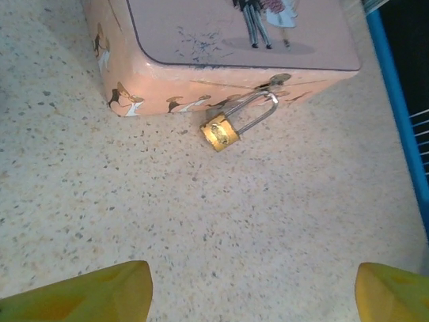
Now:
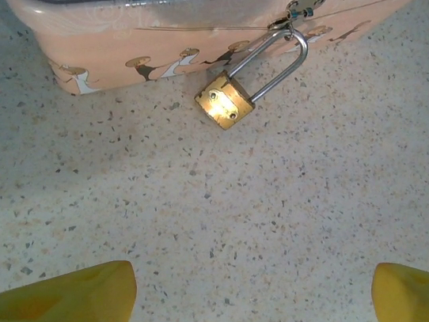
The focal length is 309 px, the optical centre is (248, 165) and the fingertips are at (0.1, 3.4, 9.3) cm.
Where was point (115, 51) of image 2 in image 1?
[169, 91]
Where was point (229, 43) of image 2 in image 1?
[228, 95]
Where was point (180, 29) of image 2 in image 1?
[209, 83]
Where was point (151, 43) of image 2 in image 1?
[190, 89]
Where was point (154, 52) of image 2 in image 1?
[187, 94]
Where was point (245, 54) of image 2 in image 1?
[236, 103]
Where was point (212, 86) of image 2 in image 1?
[214, 121]
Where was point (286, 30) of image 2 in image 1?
[265, 91]
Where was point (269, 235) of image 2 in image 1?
[243, 229]
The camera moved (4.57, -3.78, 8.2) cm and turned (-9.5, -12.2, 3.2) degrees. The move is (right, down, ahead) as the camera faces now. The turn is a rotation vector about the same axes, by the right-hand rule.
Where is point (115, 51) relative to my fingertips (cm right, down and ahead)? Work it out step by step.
Match in image 1: (169, 91)
Lens distortion: small
Corrected for the turn = (169, 91) rotated by (9.5, 12.2, -3.2) degrees = (229, 40)
Disparity in x = 229 - 115 = 114 px
Pixels from centre = 229 - 248 = -19 px
Depth = (focal length × move right - pixels from centre × move ahead) / disparity = (309 × 4.57 - (-19) × 8.2) / 114 = (1412.13 - (-155.8)) / 114 = 1567.93 / 114 = 13.8 cm
Right of the camera = (x - centre x) × depth / focal length = (115 - 248) × 13.8 / 309 = -5.9 cm
Down from the camera = (y - centre y) × depth / focal length = (51 - 165) × 13.8 / 309 = -5.1 cm
Offset = (right, down, depth) - fingertips = (-5.9, -5.1, 13.8) - (0.1, 3.4, 9.3) = (-6.0, -8.5, 4.5) cm
Between the fingers? no
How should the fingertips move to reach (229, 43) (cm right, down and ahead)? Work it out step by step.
Match in image 1: (228, 95)
Lens distortion: small
Corrected for the turn = (228, 95) rotated by (9.5, 12.2, -3.2) degrees = (289, 37)
Disparity in x = 289 - 229 = 60 px
Pixels from centre = 289 - 248 = 41 px
Depth = (focal length × move right - pixels from centre × move ahead) / disparity = (309 × 4.57 - 41 × 8.2) / 60 = (1412.13 - 336.2) / 60 = 1075.93 / 60 = 17.9 cm
Right of the camera = (x - centre x) × depth / focal length = (229 - 248) × 17.9 / 309 = -1.1 cm
Down from the camera = (y - centre y) × depth / focal length = (43 - 165) × 17.9 / 309 = -7.1 cm
Offset = (right, down, depth) - fingertips = (-1.1, -7.1, 17.9) - (0.1, 3.4, 9.3) = (-1.2, -10.5, 8.6) cm
Between the fingers? no
